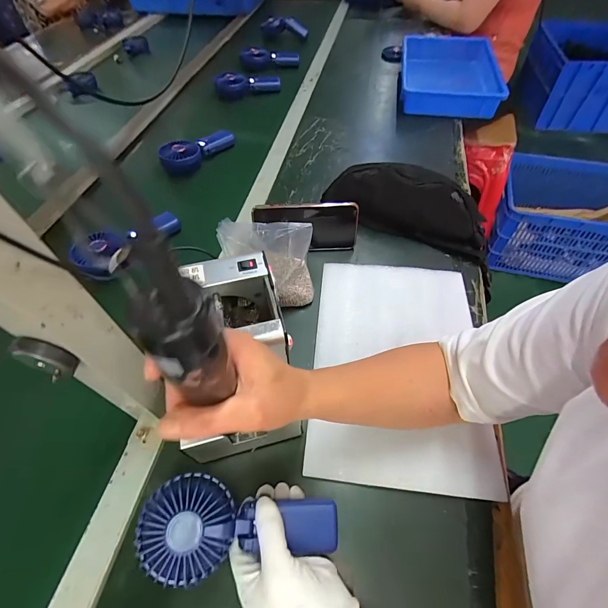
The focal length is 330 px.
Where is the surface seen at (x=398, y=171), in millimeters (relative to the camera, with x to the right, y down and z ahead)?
(169, -237, 598)

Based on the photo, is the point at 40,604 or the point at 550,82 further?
the point at 550,82

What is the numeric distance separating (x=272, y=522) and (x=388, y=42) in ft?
5.368

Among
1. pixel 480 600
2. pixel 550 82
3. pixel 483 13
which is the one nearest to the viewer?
pixel 480 600

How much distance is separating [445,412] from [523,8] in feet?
4.714

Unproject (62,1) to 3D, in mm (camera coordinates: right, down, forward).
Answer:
(-1027, -1288, 1424)

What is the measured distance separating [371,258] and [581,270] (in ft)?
3.892

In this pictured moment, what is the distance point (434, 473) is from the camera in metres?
0.377

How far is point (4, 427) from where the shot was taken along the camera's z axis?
52.4cm

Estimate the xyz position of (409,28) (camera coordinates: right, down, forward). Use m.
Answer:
(0.439, -1.148, 1.396)

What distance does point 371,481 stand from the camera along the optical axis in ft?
1.227

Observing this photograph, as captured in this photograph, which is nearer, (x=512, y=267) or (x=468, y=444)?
(x=468, y=444)

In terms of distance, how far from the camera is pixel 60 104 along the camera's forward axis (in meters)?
0.917

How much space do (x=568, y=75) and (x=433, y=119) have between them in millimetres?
1500

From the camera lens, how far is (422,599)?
324 mm

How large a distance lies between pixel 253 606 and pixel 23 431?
480 mm

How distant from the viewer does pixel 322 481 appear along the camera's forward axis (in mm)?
376

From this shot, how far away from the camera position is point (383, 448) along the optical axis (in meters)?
0.389

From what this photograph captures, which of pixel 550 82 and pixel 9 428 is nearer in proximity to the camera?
pixel 9 428

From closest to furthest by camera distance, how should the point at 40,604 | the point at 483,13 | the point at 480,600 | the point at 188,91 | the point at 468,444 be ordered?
1. the point at 480,600
2. the point at 468,444
3. the point at 40,604
4. the point at 188,91
5. the point at 483,13

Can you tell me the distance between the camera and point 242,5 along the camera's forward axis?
1.370m

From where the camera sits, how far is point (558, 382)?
260 millimetres

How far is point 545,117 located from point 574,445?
2.289 m
